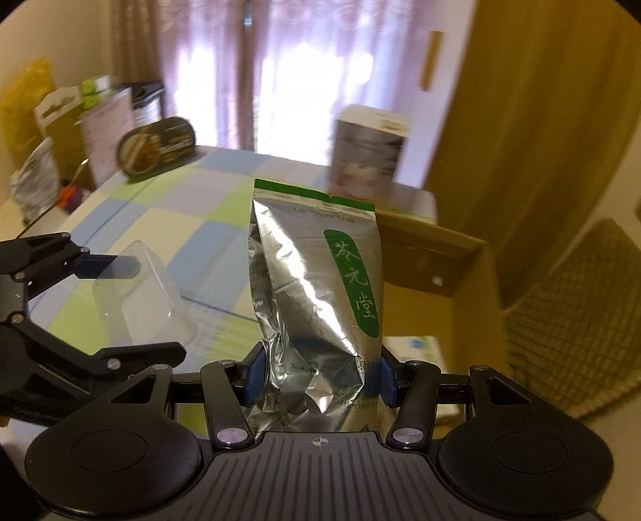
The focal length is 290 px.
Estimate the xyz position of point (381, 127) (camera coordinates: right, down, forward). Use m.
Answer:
(0.110, -0.266, 0.473)

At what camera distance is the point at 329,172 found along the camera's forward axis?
565 mm

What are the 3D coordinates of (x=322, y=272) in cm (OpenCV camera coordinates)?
(0.2, -0.2, 12.2)

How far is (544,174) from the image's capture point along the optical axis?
54.5cm

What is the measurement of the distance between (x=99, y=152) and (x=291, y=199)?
137.2 centimetres

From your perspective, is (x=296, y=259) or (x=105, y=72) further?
(x=105, y=72)

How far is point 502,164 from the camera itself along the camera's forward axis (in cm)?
56.7

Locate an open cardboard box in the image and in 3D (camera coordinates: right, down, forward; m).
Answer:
(461,289), at (0.221, 0.016, 0.430)

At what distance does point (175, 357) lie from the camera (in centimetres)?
15.2

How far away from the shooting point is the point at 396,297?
1.504 ft

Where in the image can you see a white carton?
(421, 345)

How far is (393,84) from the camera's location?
1141 millimetres

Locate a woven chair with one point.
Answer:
[581,313]

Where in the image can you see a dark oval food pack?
(160, 144)

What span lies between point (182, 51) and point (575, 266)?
6.284 feet

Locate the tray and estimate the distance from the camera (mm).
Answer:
[140,297], 185 mm

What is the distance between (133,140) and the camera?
21.19 inches

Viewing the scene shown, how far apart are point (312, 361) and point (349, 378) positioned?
1.5 centimetres

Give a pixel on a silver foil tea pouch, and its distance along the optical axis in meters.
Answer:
(317, 289), 0.117 meters

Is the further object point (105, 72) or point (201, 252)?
point (105, 72)

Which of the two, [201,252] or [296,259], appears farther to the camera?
[201,252]

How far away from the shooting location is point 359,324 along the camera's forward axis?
0.113m

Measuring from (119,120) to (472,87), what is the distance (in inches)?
56.39
